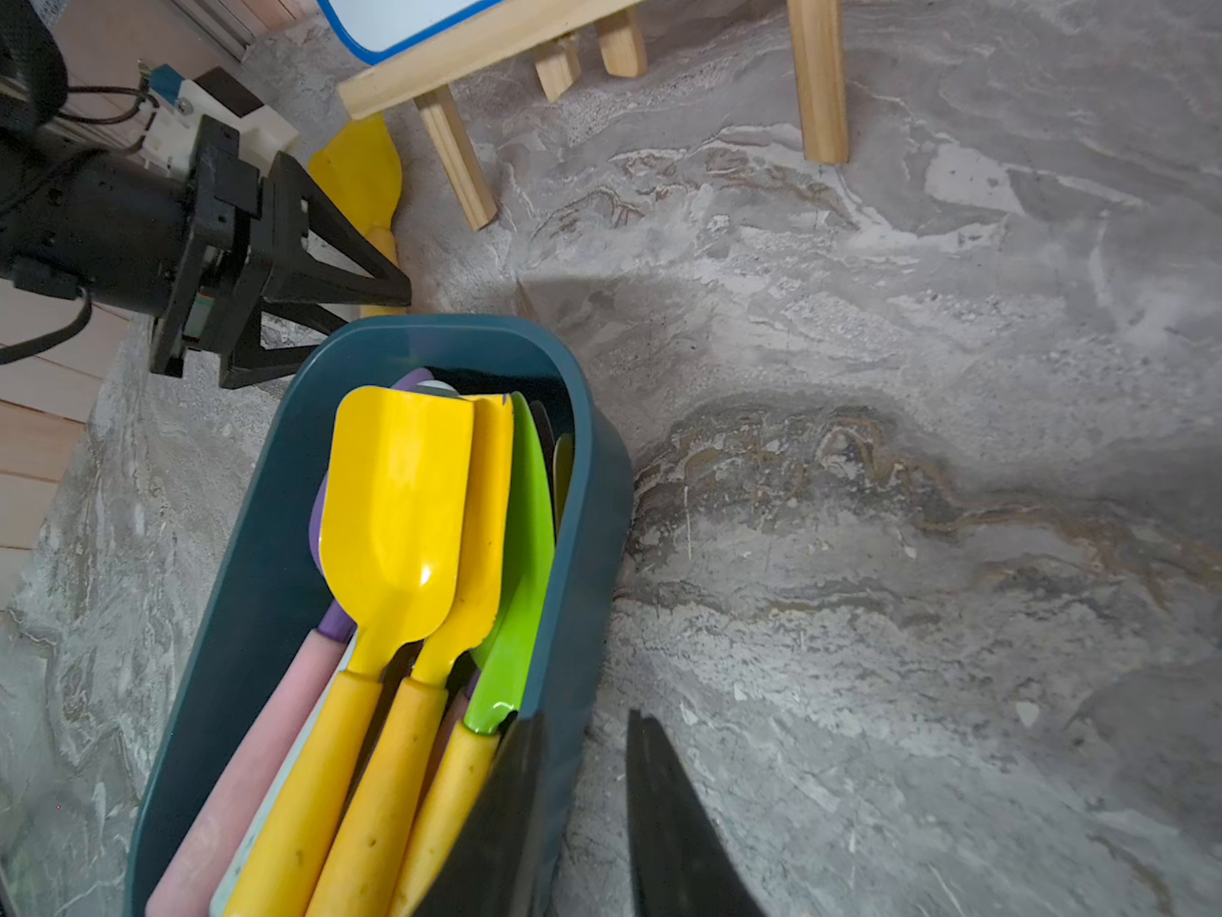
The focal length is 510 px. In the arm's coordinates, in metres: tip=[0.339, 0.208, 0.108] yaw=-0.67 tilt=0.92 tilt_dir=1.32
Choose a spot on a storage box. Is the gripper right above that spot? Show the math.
Storage box: at (267, 492)
Going straight down, the gripper lands at: (725, 702)
Gap right in the picture ≈ -0.181 m
Gap up in the picture ≈ 0.075 m
Picture right, in the arm's axes = (cos(yaw), sin(yaw)) = (cos(-0.67), sin(-0.67)) = (0.784, -0.621)
Picture up, in the arm's axes = (-sin(yaw), cos(yaw)) = (0.621, 0.784)
Move = gap right × picture right + gap up × picture up = -0.181 × (0.784, -0.621) + 0.075 × (0.621, 0.784) = (-0.095, 0.171) m
Target = tip + move = (0.339, 0.208) + (-0.095, 0.171) = (0.244, 0.379) m
Length of the move = √((-0.095)² + 0.171²) = 0.196 m
Lined up (within 0.02 m)? 0.196 ≥ 0.02, so no
